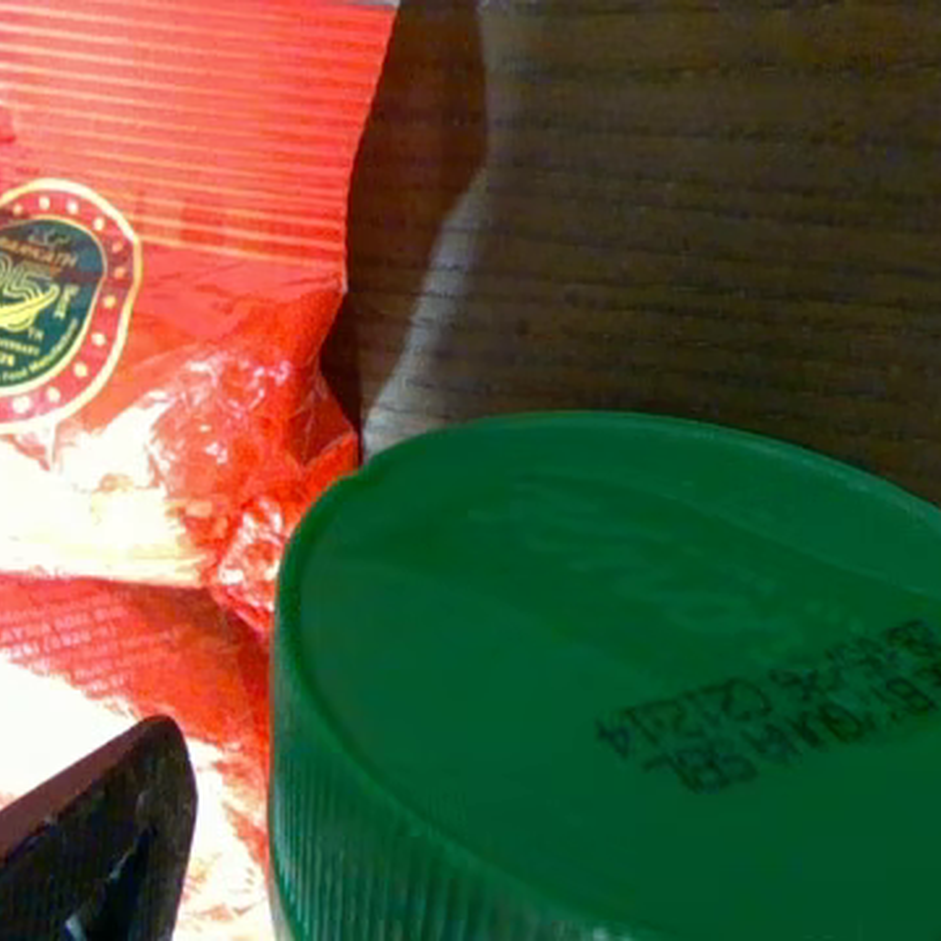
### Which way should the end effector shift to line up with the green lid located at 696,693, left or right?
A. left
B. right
B. right

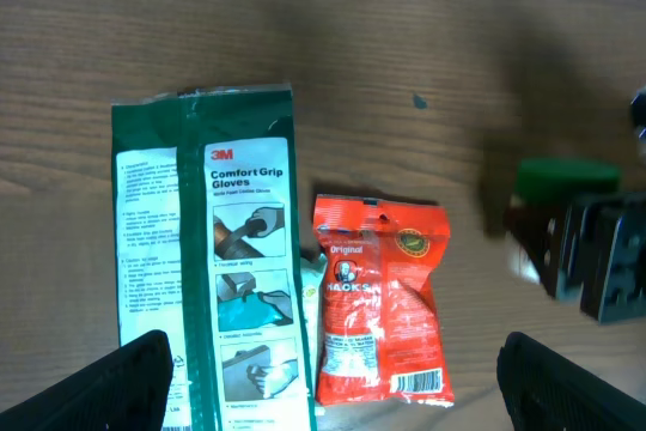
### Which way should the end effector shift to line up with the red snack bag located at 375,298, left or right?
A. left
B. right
B. right

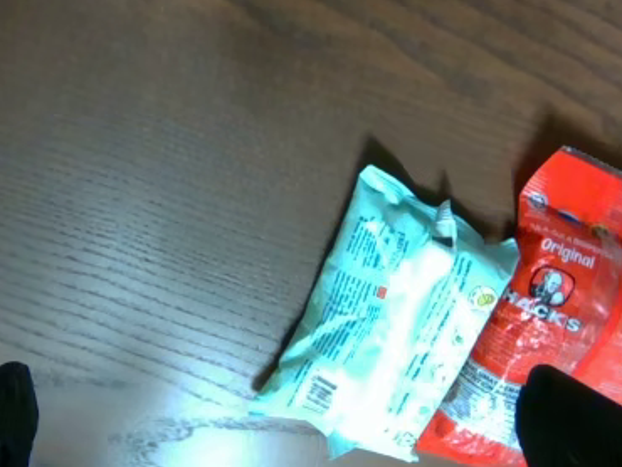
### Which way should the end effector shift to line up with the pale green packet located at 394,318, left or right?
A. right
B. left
A. right

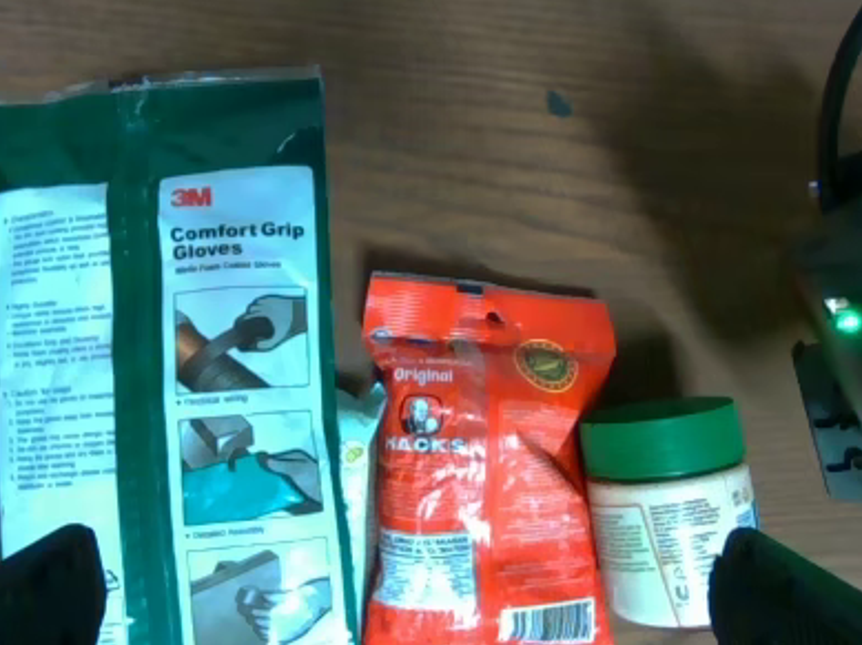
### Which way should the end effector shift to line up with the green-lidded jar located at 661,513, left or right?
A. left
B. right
B. right

